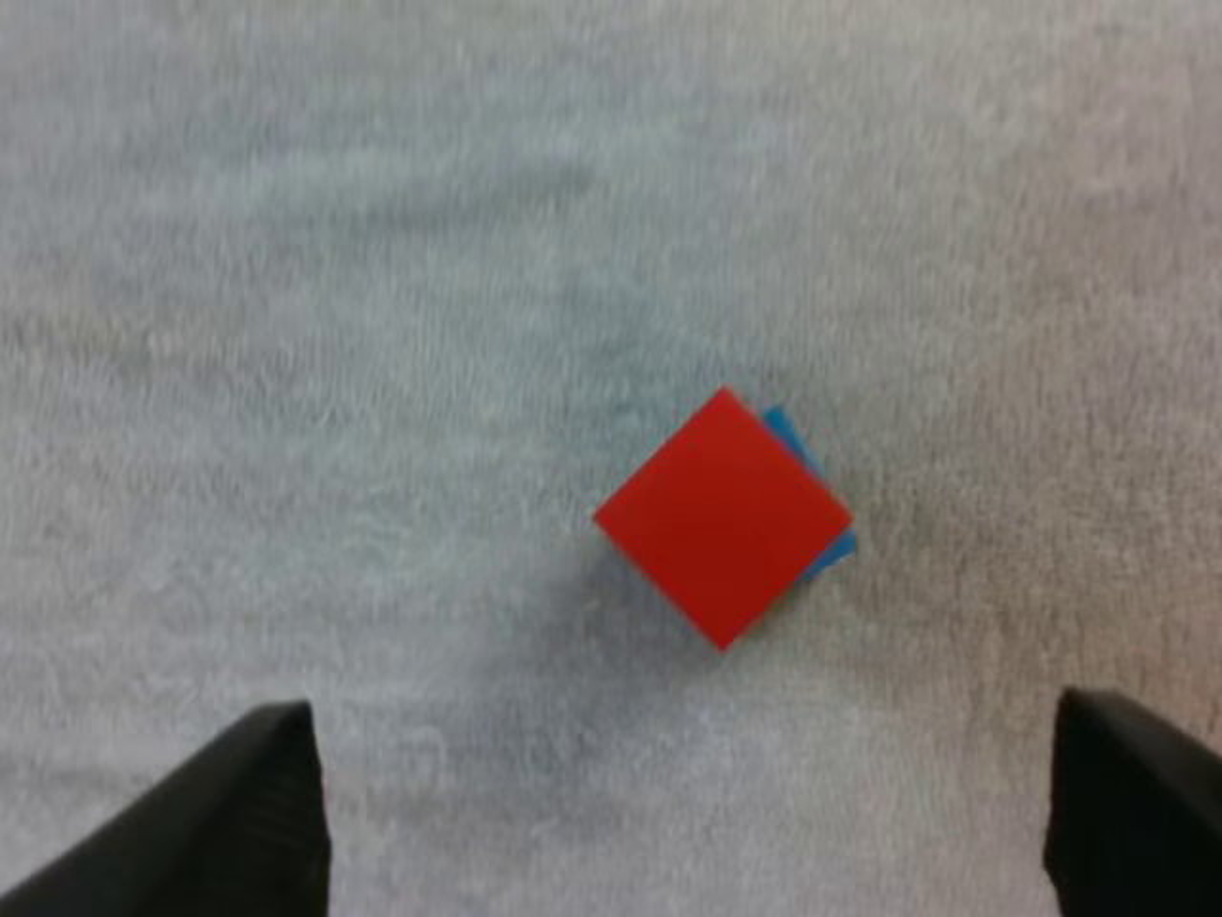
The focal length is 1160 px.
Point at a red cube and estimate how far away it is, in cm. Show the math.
Position in the image: (722, 516)
Edges: (657, 585), (789, 452)
Span in the image = sqrt((789 - 657)^2 + (585 - 452)^2) = 187 px
Real span ≈ 3.9 cm
Distance from the camera = focal length * real span / span in the image = 1160 * 3.9 / 187 = 24.2 cm
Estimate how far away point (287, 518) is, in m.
0.31
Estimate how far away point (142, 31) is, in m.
0.31
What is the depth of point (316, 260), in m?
0.31
